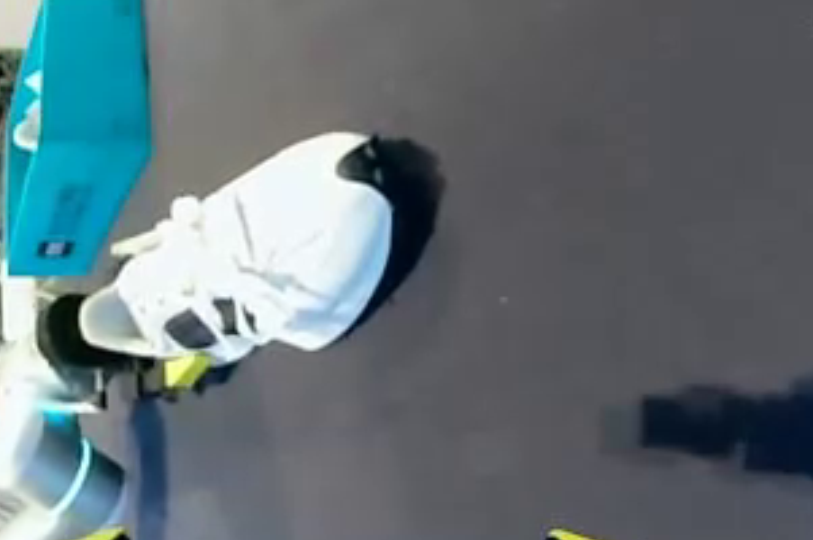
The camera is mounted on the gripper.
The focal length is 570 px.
**What gripper opening do I need for the white shoe at <276, 257>? Tell me briefly.**
94 millimetres wide.

**how far is the teal box at <66, 190> from the white shoe at <276, 257> in real life
Tell me briefly.**
It's about 470 millimetres.

